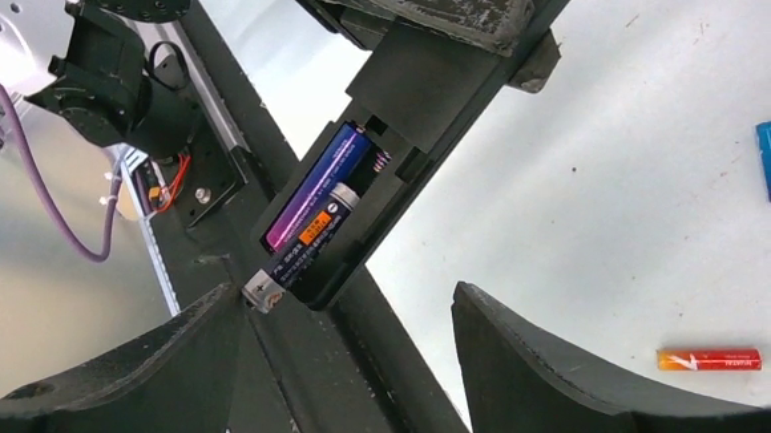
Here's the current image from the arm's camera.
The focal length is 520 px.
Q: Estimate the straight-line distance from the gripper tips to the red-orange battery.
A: 0.216 meters
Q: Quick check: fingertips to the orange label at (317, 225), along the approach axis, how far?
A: 0.014 meters
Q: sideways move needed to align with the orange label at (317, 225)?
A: left 0.009 meters
